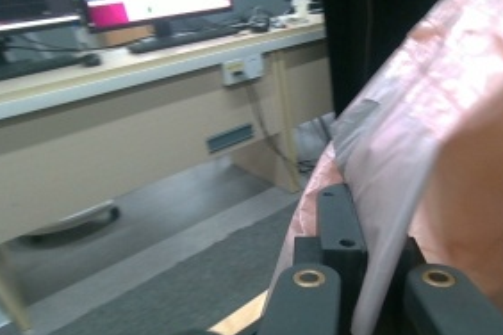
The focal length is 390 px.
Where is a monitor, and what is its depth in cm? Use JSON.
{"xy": [123, 2], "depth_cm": 145.4}
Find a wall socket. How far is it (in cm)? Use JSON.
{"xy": [241, 70], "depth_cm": 145.1}
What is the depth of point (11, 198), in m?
1.133
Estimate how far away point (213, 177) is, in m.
2.097
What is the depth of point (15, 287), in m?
1.380
